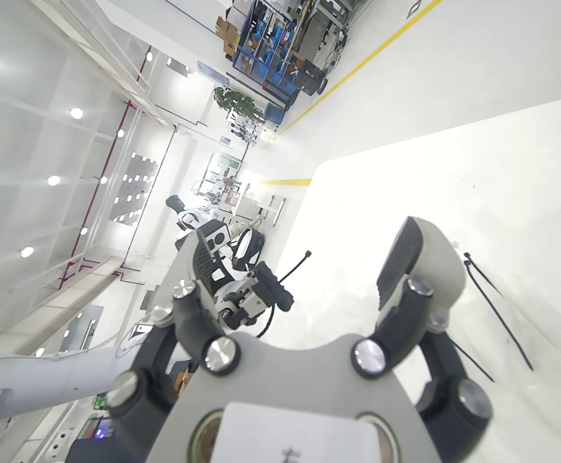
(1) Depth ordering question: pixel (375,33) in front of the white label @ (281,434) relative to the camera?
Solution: no
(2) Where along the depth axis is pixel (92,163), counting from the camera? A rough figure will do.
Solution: The depth is 496 centimeters.
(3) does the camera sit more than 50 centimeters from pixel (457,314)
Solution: no
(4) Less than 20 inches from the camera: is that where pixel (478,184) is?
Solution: yes
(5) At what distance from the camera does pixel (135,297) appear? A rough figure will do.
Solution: Roughly 520 centimeters from the viewpoint.
